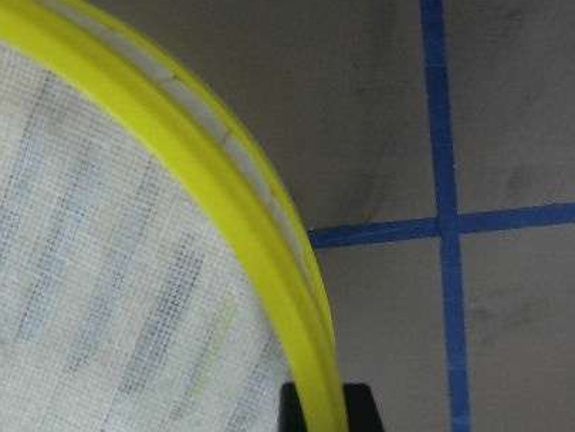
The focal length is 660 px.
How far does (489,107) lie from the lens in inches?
11.96

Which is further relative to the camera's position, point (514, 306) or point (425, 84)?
point (514, 306)

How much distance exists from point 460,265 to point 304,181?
0.285 feet

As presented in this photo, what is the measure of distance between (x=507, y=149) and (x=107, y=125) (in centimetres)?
22.0

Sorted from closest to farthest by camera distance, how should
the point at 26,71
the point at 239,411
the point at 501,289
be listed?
the point at 26,71 → the point at 239,411 → the point at 501,289

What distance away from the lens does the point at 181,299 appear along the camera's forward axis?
0.154 metres

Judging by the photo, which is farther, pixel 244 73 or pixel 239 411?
pixel 244 73

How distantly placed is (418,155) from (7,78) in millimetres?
210

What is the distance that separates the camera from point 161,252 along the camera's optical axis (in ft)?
0.495

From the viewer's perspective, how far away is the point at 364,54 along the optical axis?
29.8 cm

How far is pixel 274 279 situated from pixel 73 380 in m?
0.070

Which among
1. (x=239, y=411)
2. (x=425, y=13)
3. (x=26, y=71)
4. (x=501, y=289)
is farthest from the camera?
(x=501, y=289)

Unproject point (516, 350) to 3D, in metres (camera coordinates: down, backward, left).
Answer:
(0.067, -0.333, -0.114)

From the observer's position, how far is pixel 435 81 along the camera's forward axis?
30.1 centimetres

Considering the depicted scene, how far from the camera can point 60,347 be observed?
15.9 centimetres

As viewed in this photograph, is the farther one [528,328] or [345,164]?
[528,328]

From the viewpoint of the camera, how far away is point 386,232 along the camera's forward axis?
319 millimetres

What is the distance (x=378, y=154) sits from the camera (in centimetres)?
30.9

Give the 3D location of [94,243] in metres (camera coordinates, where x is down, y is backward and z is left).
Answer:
(0.006, -0.152, 0.045)

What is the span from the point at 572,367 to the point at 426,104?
0.503 feet

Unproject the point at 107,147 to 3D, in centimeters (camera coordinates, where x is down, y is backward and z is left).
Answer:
(-1.5, -14.3, 4.0)

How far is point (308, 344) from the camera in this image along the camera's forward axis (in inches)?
4.86

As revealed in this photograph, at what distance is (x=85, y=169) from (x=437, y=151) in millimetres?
201
